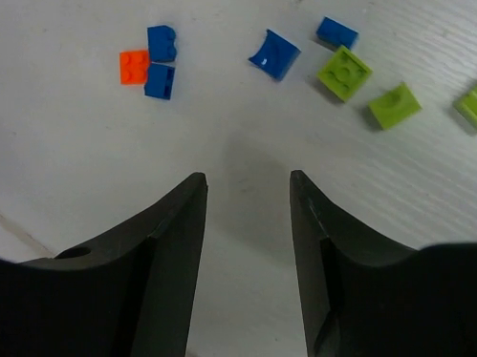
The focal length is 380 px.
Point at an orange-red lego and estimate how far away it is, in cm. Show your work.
Location: (135, 63)
Edge pixels: (133, 50), (136, 83)
Apparent size = sqrt((136 - 133)**2 + (83 - 50)**2) = 33 px
Real size ~ 1.6 cm
Distance = focal length * real size / apparent size = 380 * 1.6 / 33 = 18.4 cm
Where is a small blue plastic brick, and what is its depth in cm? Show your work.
Location: (276, 53)
Edge pixels: (264, 70), (285, 39)
Apparent size = sqrt((285 - 264)**2 + (70 - 39)**2) = 37 px
Real size ~ 1.6 cm
Distance = focal length * real size / apparent size = 380 * 1.6 / 37 = 16.4 cm
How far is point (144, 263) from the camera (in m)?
0.070
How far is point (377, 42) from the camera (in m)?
0.157
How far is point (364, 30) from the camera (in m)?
0.158
